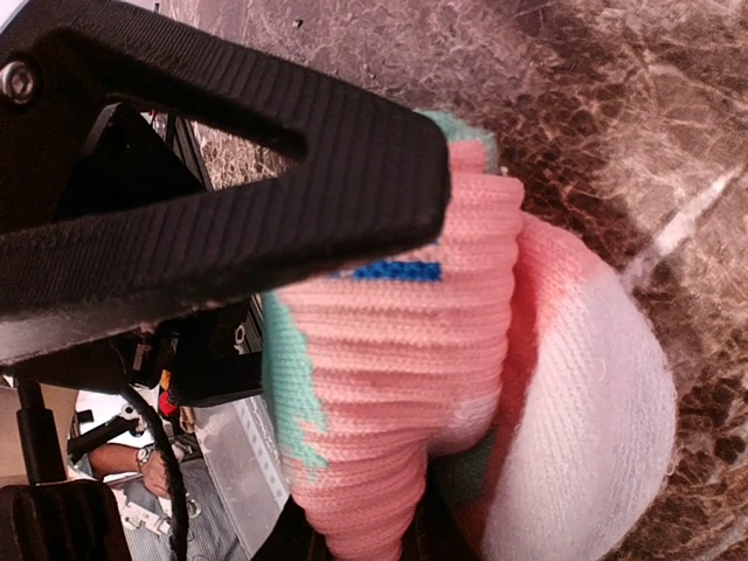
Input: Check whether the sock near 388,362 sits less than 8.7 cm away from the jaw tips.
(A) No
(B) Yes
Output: (B)
